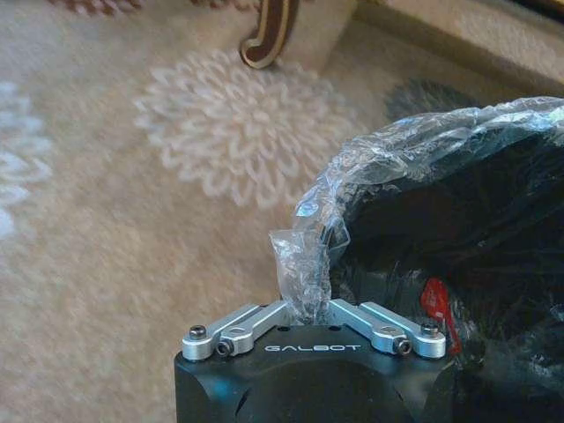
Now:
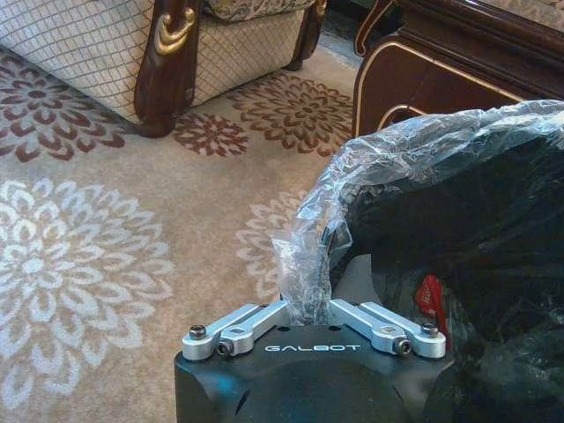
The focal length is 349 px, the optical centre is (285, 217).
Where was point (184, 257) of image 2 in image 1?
[65, 132]
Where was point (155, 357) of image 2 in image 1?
[34, 243]
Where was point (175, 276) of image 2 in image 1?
[54, 153]
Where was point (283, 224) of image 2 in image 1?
[194, 89]
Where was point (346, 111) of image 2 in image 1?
out of view
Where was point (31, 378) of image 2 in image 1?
out of view
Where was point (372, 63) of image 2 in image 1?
out of view
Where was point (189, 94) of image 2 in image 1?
out of view
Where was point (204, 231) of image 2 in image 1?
[91, 101]
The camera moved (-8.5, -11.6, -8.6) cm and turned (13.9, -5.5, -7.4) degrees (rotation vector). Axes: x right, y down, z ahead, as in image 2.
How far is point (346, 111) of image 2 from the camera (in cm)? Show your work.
Match in image 1: out of view, so can't triangulate
Depth by eye ≈ 134.9 cm
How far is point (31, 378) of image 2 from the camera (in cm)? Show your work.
Match in image 1: out of view, so can't triangulate
Depth by eye ≈ 47.4 cm
